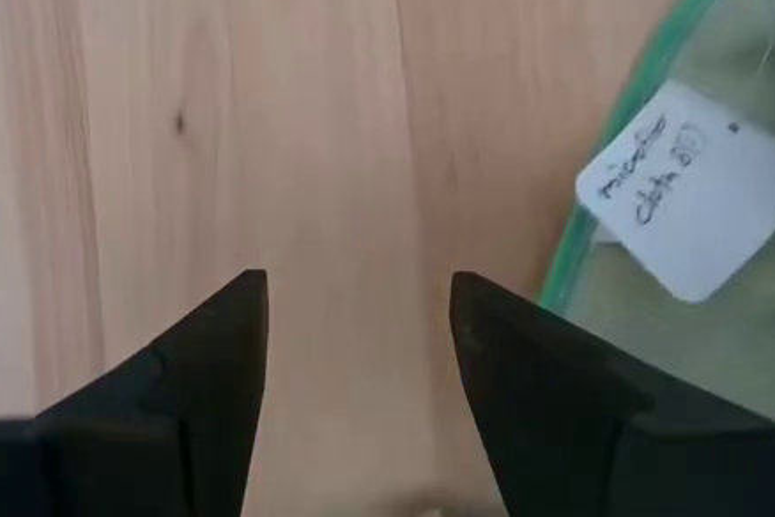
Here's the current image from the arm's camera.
A grasp on the small white tag at (690, 186) requires a jaw opening of about 4 centimeters.
The z-distance from the camera to the small white tag at (690, 186) is 13 centimeters.
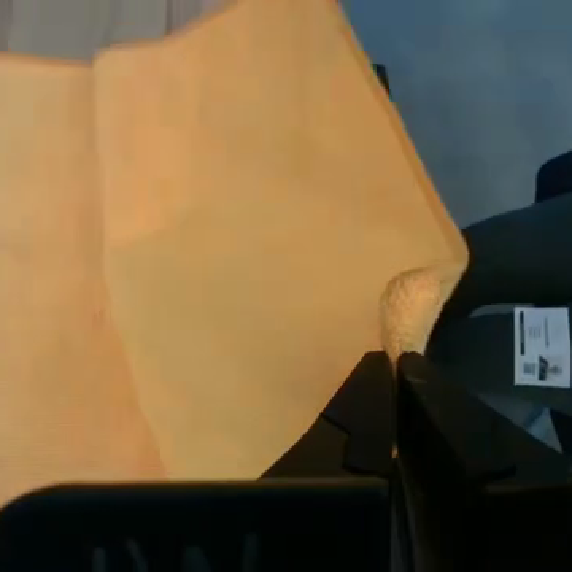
A grasp on the white tag at (541, 326) requires a jaw opening of about 6 centimeters.
The z-distance from the camera to the white tag at (541, 326) is 62 centimeters.
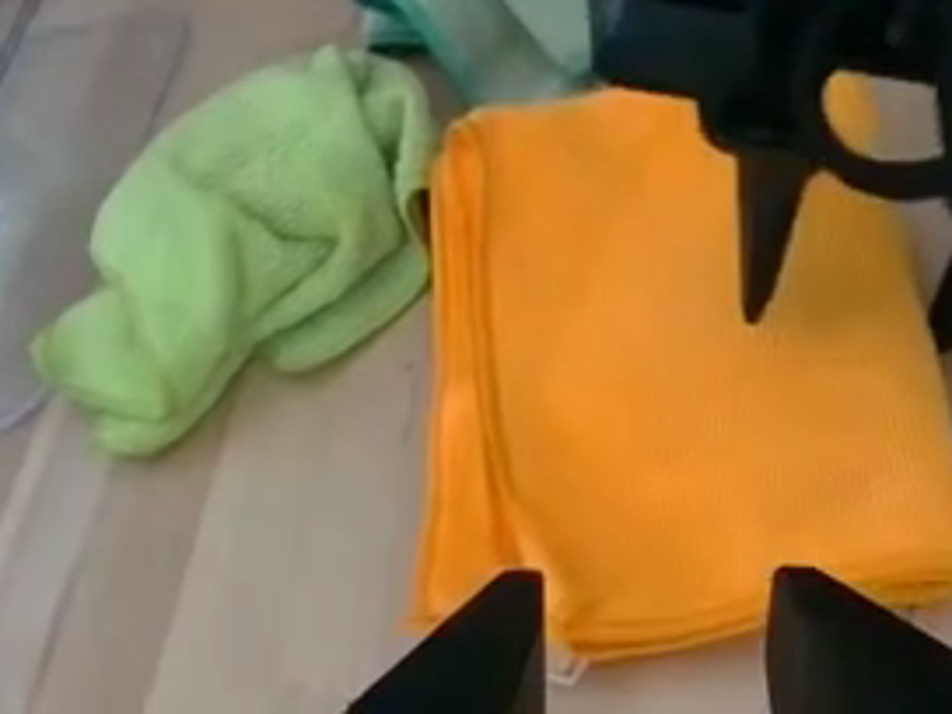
A grasp on the lime green towel at (260, 257) requires a jaw opening of about 11 centimeters.
The z-distance from the camera to the lime green towel at (260, 257) is 41 centimeters.
